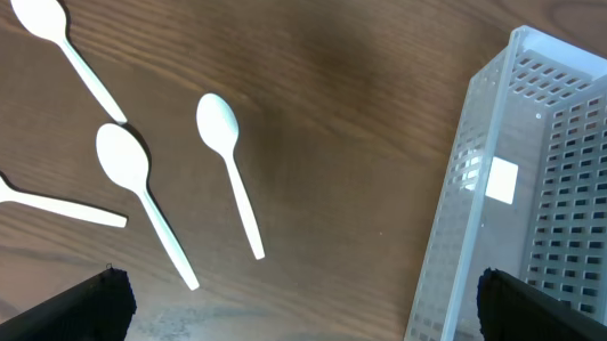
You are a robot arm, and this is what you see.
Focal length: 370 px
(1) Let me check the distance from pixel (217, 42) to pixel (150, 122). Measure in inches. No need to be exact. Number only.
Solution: 4
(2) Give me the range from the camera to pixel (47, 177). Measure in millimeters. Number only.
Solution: 330
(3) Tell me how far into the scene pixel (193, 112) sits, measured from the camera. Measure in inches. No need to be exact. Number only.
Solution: 14
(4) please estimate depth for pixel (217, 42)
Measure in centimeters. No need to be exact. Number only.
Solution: 38
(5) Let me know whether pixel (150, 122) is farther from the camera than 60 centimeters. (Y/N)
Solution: N
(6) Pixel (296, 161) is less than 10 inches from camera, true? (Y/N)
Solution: N
